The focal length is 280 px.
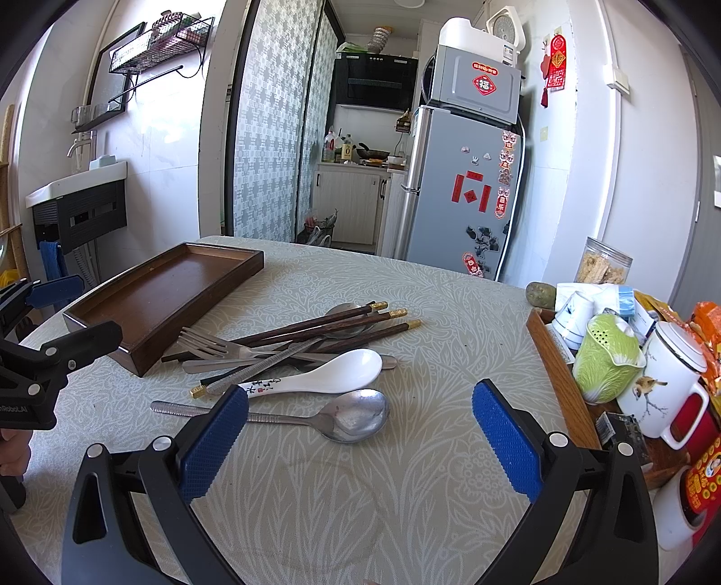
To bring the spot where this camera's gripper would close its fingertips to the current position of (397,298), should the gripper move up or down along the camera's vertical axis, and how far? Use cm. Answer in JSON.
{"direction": "up", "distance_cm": 4.4}

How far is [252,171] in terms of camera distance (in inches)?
42.87

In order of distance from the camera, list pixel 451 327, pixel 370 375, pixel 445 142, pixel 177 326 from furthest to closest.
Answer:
pixel 445 142, pixel 451 327, pixel 177 326, pixel 370 375

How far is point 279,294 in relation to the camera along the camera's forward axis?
1.171ft

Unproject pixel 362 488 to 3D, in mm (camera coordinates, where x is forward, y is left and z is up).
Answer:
(145, -1, -116)

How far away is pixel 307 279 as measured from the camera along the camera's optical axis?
404mm

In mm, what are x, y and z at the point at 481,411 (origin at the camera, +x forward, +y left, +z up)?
(99, -50, -44)

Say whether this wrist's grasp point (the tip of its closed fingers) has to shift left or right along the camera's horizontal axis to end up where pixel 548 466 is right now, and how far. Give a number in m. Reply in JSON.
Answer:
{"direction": "right", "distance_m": 0.052}

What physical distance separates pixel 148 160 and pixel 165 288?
2.393 ft

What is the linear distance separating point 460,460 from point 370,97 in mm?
2779

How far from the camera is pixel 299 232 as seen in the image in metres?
2.023

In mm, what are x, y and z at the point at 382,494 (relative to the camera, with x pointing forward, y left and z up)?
(142, -14, -119)

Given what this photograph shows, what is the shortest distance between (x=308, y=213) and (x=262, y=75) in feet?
4.322

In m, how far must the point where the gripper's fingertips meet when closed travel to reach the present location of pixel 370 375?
0.088

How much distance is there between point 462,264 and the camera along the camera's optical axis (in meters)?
0.964

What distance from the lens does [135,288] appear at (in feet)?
0.996

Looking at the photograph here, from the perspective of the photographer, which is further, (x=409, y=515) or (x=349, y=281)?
(x=349, y=281)

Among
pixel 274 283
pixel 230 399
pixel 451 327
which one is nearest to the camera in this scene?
pixel 230 399

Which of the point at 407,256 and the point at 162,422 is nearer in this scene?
the point at 162,422

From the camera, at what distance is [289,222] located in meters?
1.773

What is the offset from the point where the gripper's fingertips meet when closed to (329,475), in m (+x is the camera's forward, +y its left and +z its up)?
(0.022, 0.021, -0.074)

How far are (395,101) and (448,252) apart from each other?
2.004 meters

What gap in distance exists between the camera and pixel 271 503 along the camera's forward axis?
0.416ft

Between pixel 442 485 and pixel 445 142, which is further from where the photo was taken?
pixel 445 142

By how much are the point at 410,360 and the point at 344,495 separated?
0.501 ft

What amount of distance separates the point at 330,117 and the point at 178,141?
6.641 ft

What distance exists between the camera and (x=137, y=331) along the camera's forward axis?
23.0 cm
